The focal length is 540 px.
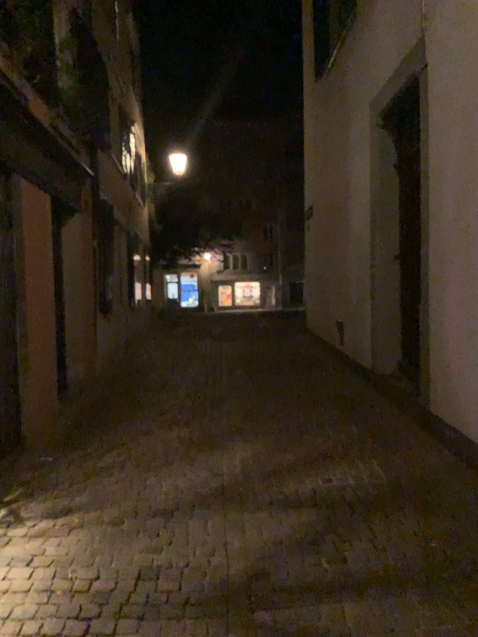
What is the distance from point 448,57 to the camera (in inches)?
151

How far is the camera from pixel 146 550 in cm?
268

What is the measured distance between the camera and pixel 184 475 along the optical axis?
3629 mm

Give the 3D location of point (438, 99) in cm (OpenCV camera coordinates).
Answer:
(148, -157, 396)

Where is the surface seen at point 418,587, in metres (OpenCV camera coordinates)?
(0.78, 1.19, 2.32)

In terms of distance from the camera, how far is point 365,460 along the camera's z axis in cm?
376

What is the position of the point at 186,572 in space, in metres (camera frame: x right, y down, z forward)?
(-0.24, 1.22, 2.50)

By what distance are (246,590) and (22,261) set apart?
9.51ft

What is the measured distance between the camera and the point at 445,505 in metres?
3.05

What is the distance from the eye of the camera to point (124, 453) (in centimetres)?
402

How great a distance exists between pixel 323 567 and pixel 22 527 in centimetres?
160

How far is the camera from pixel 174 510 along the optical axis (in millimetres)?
3121

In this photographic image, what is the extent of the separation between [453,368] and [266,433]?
1.57 m

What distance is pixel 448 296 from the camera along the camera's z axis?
13.2 ft

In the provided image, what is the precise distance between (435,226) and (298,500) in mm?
2372

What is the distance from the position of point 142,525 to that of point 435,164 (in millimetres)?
3282

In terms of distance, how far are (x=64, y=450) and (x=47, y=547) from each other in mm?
1426

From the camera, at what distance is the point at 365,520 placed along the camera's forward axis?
9.56ft
